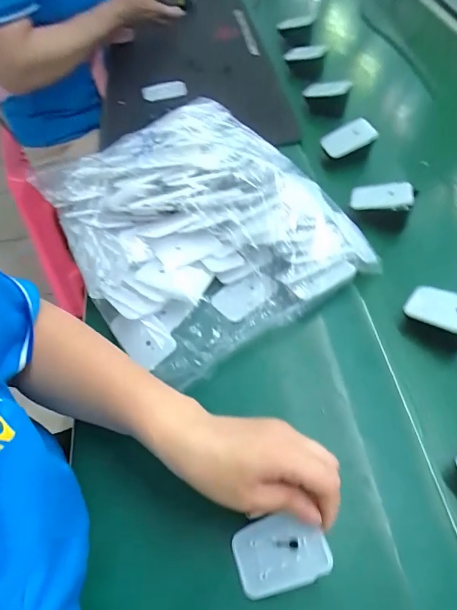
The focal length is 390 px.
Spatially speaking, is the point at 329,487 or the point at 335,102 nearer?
the point at 329,487

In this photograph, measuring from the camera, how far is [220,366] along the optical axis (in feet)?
1.199

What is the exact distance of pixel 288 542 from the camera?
0.911 feet

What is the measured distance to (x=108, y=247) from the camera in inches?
16.64

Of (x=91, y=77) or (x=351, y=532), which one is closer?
(x=351, y=532)

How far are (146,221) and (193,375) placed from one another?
194 mm

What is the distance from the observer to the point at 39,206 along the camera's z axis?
0.983 m

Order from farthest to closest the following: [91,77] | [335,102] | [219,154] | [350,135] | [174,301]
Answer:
[91,77] > [335,102] > [350,135] > [219,154] > [174,301]

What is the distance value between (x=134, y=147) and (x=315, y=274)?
26.3cm

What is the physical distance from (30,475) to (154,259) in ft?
0.797

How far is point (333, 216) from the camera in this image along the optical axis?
43.6 cm

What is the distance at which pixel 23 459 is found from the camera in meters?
0.227

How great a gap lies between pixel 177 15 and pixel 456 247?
839mm

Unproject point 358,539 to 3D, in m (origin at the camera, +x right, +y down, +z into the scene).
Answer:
(0.098, 0.177, 0.291)

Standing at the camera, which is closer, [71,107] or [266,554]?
[266,554]

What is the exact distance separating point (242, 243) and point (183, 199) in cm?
7.8

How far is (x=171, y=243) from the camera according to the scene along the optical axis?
0.426 meters

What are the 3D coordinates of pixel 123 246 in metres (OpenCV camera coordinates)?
(-0.110, -0.062, 0.417)

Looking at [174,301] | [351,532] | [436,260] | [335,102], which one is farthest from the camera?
[436,260]

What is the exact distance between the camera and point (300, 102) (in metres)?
0.625

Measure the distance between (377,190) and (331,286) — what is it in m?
0.161

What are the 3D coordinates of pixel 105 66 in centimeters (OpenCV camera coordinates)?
(-25.2, -49.0, 82.0)

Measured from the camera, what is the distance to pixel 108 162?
463 mm
